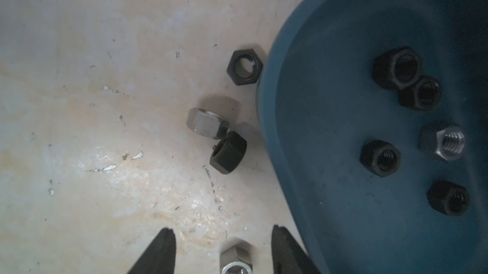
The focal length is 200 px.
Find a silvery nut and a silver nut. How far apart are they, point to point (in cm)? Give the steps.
Silvery nut: at (235, 259), depth ~ 15.4 cm
Silver nut: at (205, 122), depth ~ 13.5 cm
Gap across the image ~ 9.9 cm
Depth gap = 15.4 - 13.5 = 1.9 cm
Total distance = sqrt(gap across the image**2 + depth gap**2) = sqrt(9.9**2 + 1.9**2) = 10.1 cm
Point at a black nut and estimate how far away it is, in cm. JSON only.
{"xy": [379, 154], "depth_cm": 14.6}
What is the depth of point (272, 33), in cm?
14.2
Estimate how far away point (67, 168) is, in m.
0.144
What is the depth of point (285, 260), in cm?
7.3
